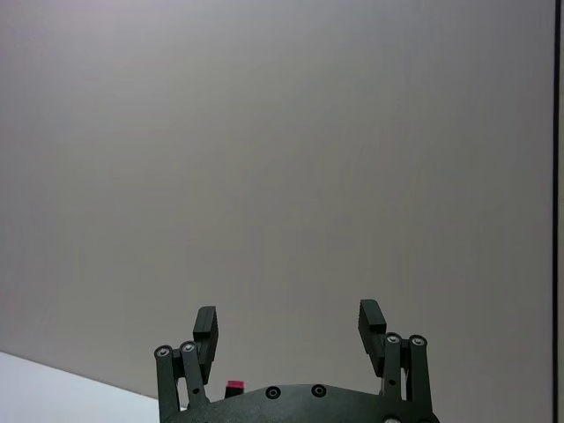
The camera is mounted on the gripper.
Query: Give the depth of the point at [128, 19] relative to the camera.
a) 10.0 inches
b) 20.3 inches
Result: b)
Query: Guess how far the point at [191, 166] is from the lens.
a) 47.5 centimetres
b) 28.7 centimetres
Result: a)
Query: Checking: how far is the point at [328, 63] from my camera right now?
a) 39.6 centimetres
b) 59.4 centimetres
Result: a)
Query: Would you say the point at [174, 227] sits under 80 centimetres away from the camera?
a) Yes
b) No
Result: a)
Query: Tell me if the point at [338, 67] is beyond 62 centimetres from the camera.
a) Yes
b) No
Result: b)
